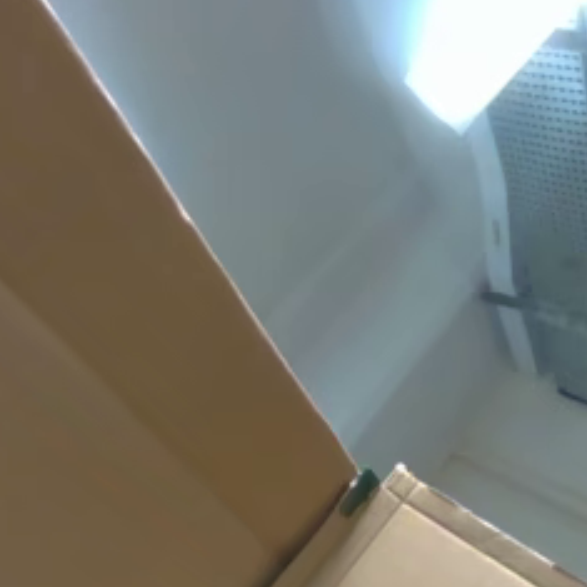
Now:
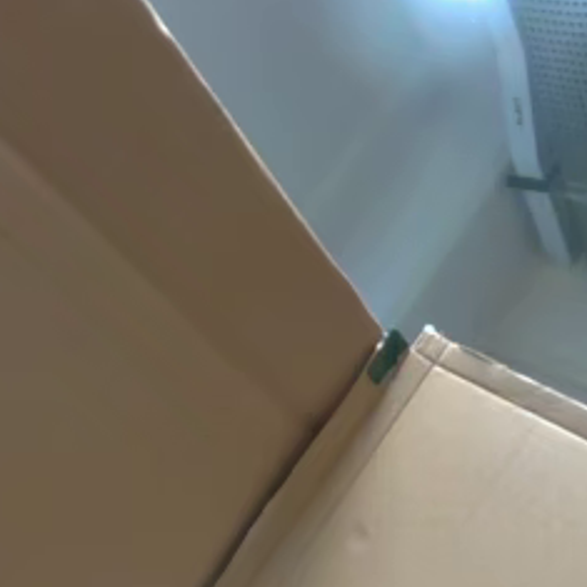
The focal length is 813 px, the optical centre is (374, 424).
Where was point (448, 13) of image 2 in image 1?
[437, 136]
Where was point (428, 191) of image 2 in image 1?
[406, 297]
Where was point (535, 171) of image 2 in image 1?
[509, 288]
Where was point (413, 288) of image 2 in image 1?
[385, 389]
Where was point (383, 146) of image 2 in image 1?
[367, 252]
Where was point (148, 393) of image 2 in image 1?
[135, 529]
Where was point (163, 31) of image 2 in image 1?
[185, 218]
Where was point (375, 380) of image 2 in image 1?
[346, 514]
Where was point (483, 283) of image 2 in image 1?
[453, 388]
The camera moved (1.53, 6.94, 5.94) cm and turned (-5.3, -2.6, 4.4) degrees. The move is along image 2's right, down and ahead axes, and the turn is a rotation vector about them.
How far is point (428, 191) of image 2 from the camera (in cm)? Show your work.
Match in image 1: (406, 297)
Lens distortion: small
With the camera's turn undone = (406, 297) rotated by (5.3, 2.6, -4.4) degrees = (431, 215)
Disparity in y = 215 - 191 = 24 px
Pixels from centre = 215 - 424 = -209 px
Depth = (focal length × move down - pixels from centre × move ahead) / disparity = (813 × 6.94 - (-209) × 5.94) / 24 = (5642.22 - (-1241.46)) / 24 = 6883.68 / 24 = 286.8 cm
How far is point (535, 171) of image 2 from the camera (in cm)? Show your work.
Match in image 1: (509, 288)
Lens distortion: small
With the camera's turn undone = (509, 288) rotated by (5.3, 2.6, -4.4) degrees = (536, 196)
Disparity in y = 196 - 171 = 25 px
Pixels from centre = 196 - 424 = -228 px
Depth = (focal length × move down - pixels from centre × move ahead) / disparity = (813 × 6.94 - (-228) × 5.94) / 25 = (5642.22 - (-1354.32)) / 25 = 6996.54 / 25 = 279.9 cm
